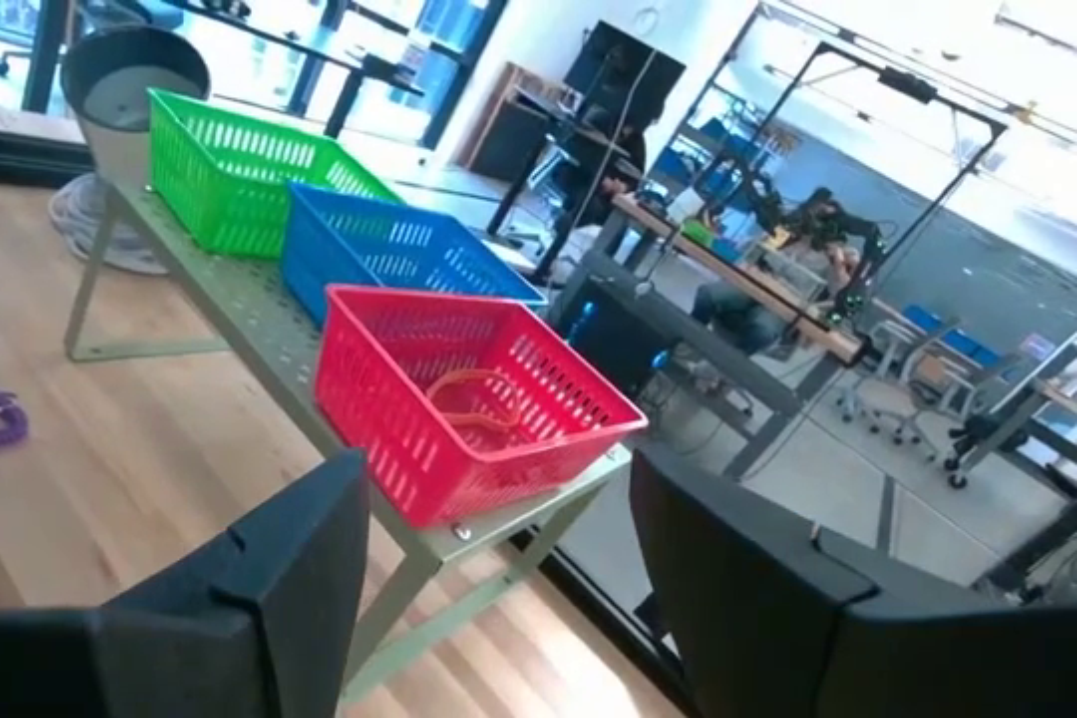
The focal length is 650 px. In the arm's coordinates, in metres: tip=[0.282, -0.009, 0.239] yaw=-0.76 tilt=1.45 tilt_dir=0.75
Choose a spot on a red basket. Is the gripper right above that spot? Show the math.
Red basket: at (475, 407)
Where the gripper would land: below the picture
Error right in the picture ≈ 0.063 m
Error up in the picture ≈ 0.239 m
Picture right, in the arm's axes = (cos(yaw), sin(yaw)) = (cos(-0.76), sin(-0.76)) = (0.725, -0.689)
Picture up, in the arm's axes = (-sin(yaw), cos(yaw)) = (0.689, 0.725)
Move = error right × picture right + error up × picture up = 0.063 × (0.725, -0.689) + 0.239 × (0.689, 0.725) = (0.210, 0.130) m
Goal = tip + move = (0.282, -0.009) + (0.210, 0.130) = (0.492, 0.121) m
Distance to move = √(0.210² + 0.130²) = 0.247 m
Lined up (within 0.02 m)? 0.247 ≥ 0.02, so no
